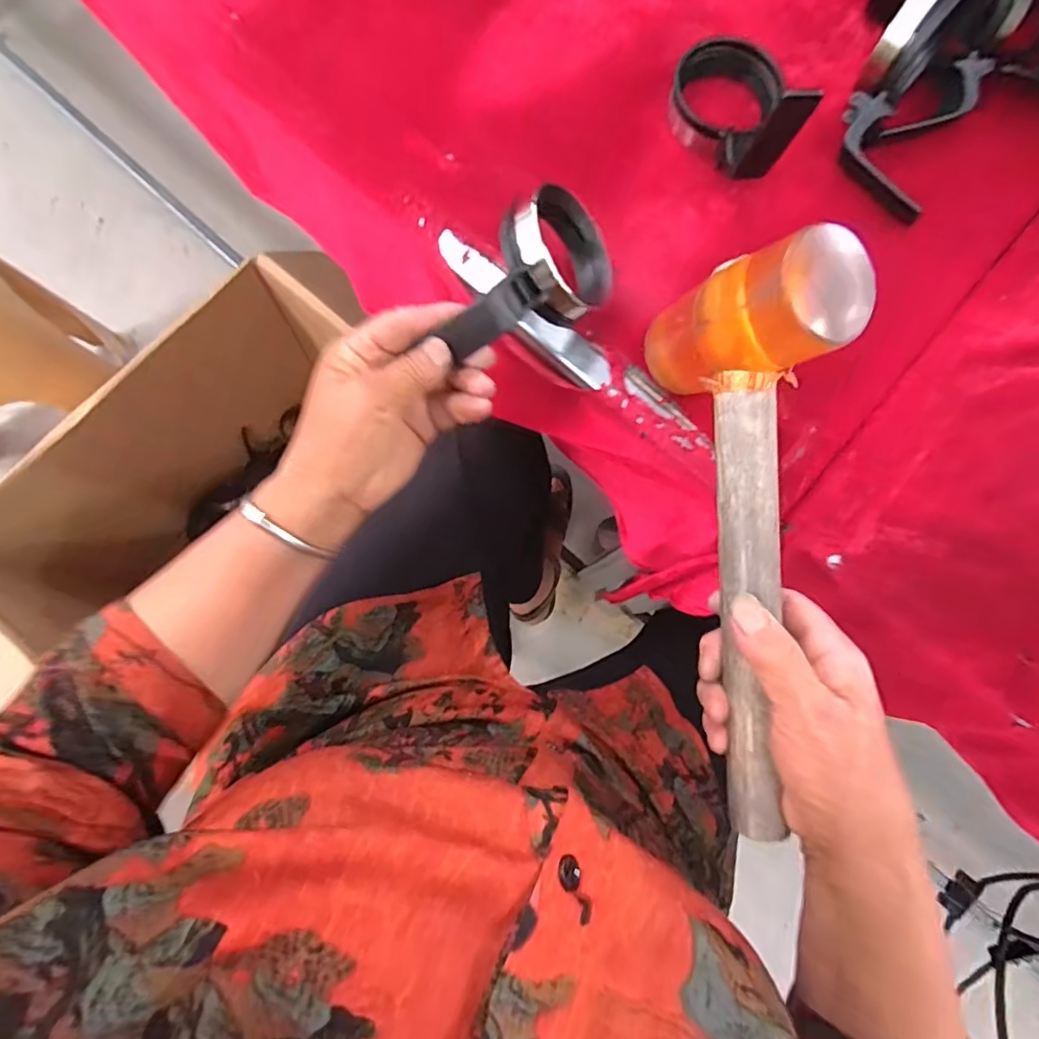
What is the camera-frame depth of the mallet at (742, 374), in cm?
26.5
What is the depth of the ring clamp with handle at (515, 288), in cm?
30.5
